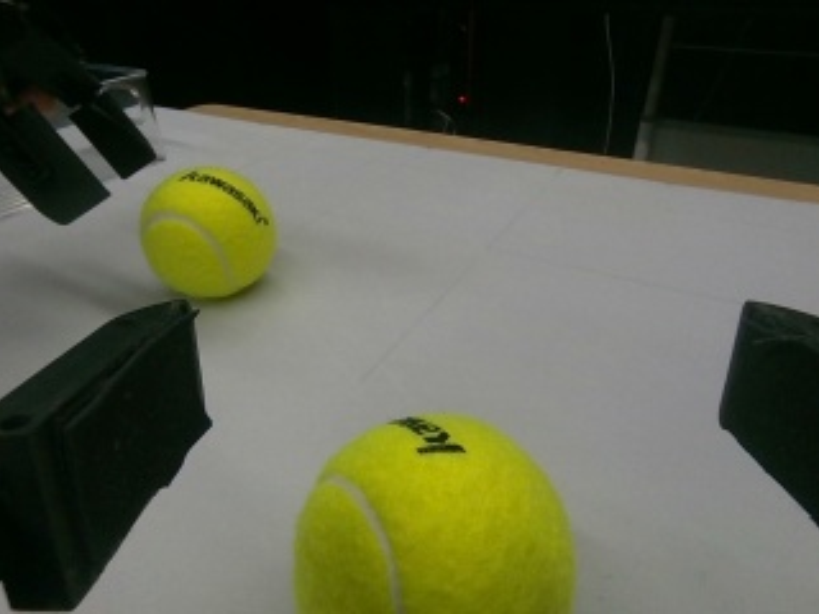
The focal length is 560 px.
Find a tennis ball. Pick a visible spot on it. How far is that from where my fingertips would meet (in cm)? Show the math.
Where the fingertips would meet: at (460, 339), depth ≈ 11.2 cm
Tennis ball: at (433, 533), depth ≈ 10.3 cm
Forward = object depth - fingertip depth = 10.3 - 11.2 = -0.9 cm
Right of the fingertips ≈ -0.6 cm
Down from the fingertips ≈ 3.6 cm
Distance = √(forward² + right² + down²) = √((-0.9)² + (-0.6)² + 3.6²) = 3.8 cm
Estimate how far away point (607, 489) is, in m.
0.186
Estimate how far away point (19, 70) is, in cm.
24.8
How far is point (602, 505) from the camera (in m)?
0.181
